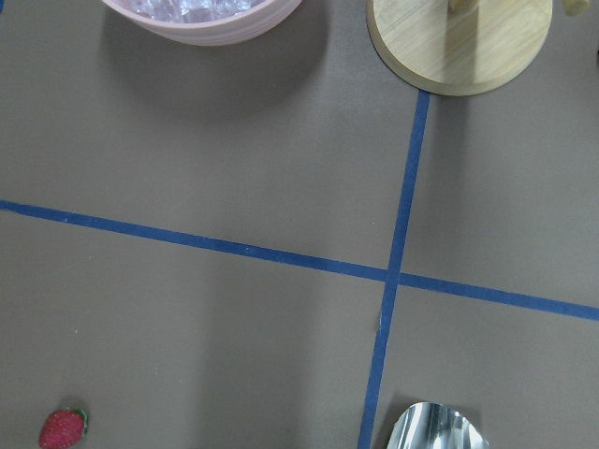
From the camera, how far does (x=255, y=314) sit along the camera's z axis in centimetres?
36.3

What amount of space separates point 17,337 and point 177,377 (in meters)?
0.15

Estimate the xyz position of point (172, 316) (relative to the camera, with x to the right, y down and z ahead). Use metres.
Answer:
(-0.109, 0.080, 0.368)

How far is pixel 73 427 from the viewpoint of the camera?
1.148 feet

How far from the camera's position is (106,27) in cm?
39.2

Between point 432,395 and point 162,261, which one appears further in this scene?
point 162,261

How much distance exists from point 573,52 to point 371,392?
32.6 centimetres

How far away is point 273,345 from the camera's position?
1.180ft

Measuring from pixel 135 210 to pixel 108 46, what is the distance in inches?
5.98

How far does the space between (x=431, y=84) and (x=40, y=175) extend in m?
0.35

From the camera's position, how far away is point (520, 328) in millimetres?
345

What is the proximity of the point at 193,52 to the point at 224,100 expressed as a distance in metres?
0.05

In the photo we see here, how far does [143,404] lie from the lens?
0.36 m

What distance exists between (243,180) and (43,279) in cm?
19.7

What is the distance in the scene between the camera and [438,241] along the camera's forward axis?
0.35 meters

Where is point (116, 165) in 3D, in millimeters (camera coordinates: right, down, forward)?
(-162, -51, 381)

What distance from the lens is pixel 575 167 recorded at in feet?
1.15

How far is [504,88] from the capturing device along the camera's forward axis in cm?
36.0

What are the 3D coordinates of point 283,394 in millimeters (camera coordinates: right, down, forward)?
(-14, 141, 356)
